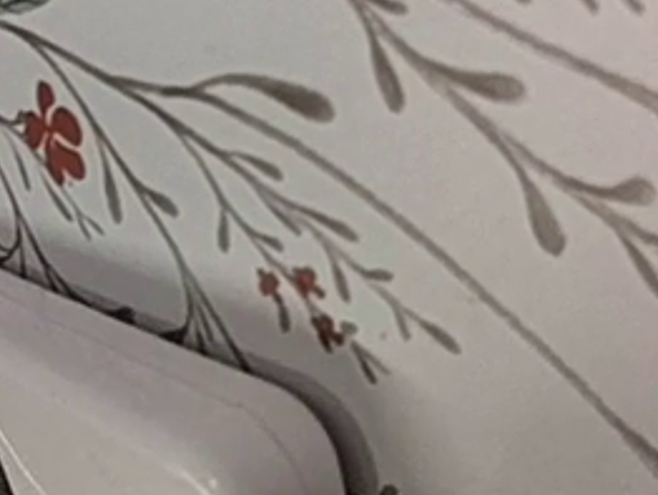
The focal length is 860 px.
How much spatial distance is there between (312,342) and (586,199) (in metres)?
0.038

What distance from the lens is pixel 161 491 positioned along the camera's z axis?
0.289ft

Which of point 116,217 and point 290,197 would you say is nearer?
point 290,197

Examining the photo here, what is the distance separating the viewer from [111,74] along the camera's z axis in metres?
0.098

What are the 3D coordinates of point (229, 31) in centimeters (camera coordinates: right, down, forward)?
(-1.0, -2.1, 8.2)

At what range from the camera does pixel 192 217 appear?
0.098 meters

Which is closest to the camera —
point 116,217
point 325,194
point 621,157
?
point 621,157

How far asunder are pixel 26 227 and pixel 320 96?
73mm

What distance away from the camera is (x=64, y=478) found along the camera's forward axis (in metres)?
0.109

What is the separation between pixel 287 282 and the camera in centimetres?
9.0

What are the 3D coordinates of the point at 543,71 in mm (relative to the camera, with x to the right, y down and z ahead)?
(16, -13, 61)

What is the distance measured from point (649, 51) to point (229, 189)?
4.9 cm

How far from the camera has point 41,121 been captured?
115 millimetres

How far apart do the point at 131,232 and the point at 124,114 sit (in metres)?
0.017

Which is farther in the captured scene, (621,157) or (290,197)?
(290,197)

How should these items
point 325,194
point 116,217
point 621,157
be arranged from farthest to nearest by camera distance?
point 116,217 > point 325,194 > point 621,157

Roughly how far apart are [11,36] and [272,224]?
53 millimetres

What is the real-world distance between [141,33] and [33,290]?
0.163 feet

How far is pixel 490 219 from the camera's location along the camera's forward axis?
69mm

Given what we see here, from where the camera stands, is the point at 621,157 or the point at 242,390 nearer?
the point at 621,157

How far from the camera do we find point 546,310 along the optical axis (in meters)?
0.069

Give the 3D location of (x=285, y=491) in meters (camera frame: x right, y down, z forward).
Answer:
(-0.004, 0.024, 0.083)

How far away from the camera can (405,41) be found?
6.8 centimetres
